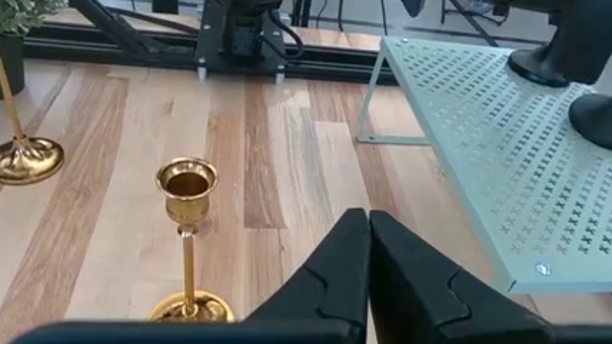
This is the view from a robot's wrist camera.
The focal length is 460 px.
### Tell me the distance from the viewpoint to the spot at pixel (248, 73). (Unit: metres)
Approximately 0.641 metres

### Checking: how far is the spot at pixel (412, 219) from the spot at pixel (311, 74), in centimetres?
Approximately 28.6 centimetres

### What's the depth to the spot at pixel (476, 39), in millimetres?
Approximately 3100 millimetres

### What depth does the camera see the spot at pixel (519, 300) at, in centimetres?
Approximately 42.3 centimetres

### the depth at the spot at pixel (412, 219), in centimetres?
Approximately 48.1 centimetres

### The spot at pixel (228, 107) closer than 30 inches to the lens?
Yes

